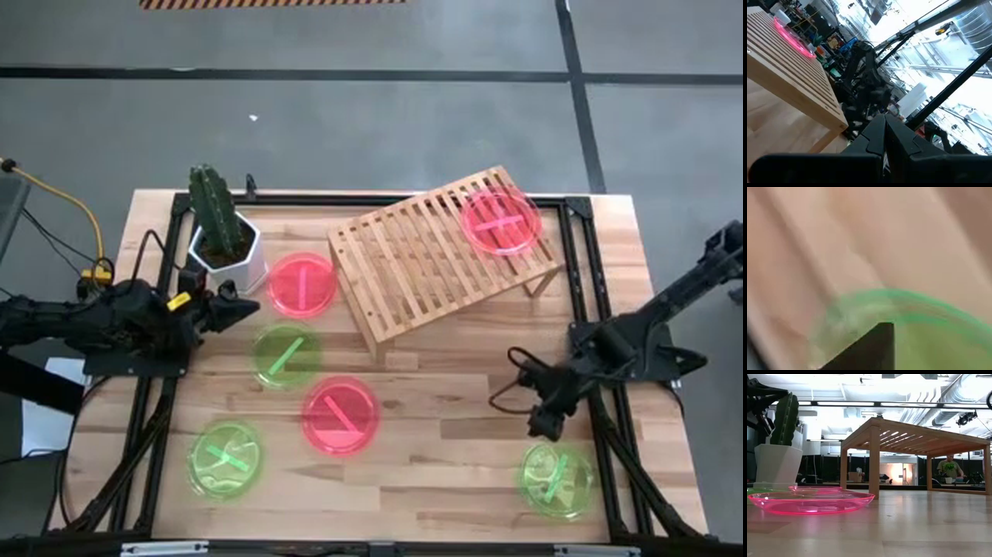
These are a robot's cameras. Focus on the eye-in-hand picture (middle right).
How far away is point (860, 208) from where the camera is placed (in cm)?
18.6

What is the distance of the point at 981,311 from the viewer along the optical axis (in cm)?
16.2

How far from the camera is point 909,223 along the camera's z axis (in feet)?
0.559

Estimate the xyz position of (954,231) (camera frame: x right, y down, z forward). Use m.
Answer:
(0.034, -0.019, 0.158)

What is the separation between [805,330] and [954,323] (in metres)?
0.106

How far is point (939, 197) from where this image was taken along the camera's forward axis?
6.19 inches

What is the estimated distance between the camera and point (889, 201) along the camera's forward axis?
0.173m

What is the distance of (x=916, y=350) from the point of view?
0.191 m

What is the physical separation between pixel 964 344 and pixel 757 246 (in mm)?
140

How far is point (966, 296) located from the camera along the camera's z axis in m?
0.164

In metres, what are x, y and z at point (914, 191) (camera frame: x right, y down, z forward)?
(0.019, -0.035, 0.163)

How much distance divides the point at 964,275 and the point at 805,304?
10.7 centimetres

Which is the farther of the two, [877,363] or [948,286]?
[948,286]

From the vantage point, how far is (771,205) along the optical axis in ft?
0.744

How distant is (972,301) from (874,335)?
80 millimetres

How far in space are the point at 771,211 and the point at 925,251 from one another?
0.328 ft

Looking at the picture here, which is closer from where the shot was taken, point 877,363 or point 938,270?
point 877,363

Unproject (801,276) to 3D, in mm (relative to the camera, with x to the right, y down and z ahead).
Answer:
(-37, -1, 231)

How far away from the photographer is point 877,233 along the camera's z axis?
0.605 feet
